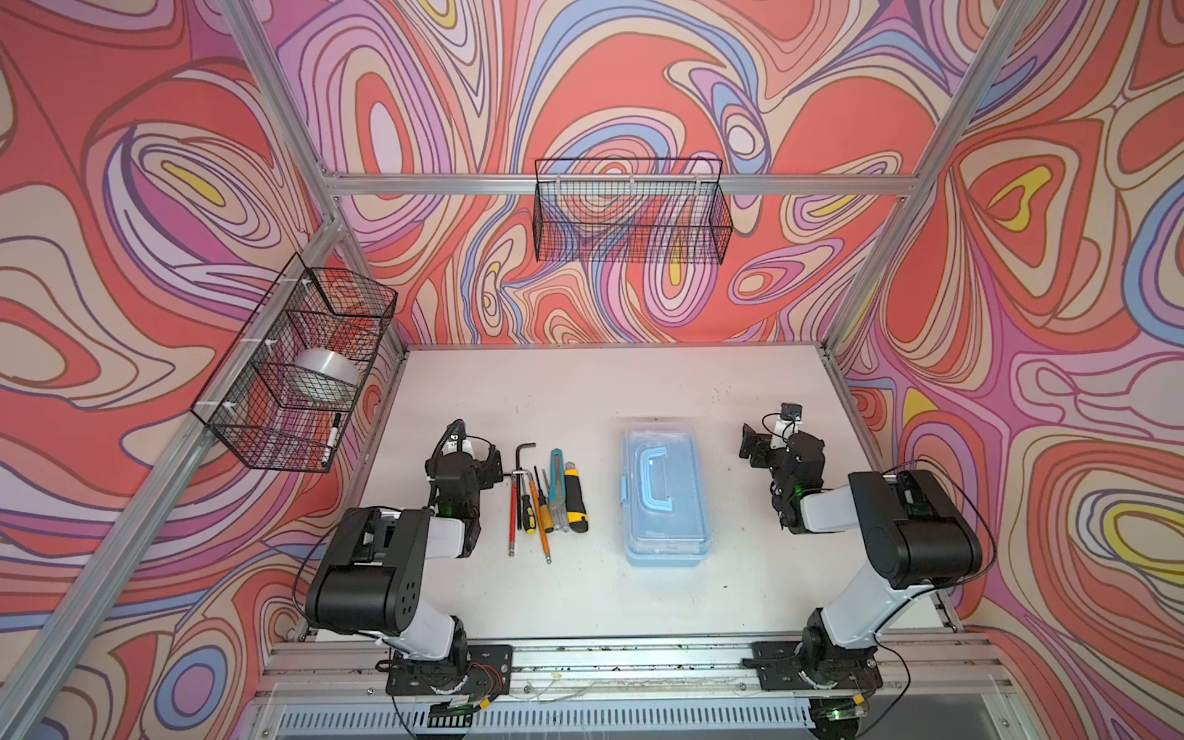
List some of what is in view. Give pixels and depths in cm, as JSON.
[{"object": "blue plastic tool box", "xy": [664, 504], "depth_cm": 81.1}, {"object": "orange handled hex key", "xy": [530, 480], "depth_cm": 97.1}, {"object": "teal utility knife", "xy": [557, 467], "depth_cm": 98.4}, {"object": "clear tool box lid", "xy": [663, 497], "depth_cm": 81.5}, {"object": "red handled hex key", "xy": [513, 496], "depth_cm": 94.0}, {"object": "black yellow screwdriver", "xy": [528, 516], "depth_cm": 90.3}]
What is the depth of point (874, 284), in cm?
110.2
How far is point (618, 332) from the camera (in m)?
1.257
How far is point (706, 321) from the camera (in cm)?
123.7
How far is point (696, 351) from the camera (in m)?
1.212
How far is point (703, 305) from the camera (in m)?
1.193
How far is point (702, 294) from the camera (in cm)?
117.3
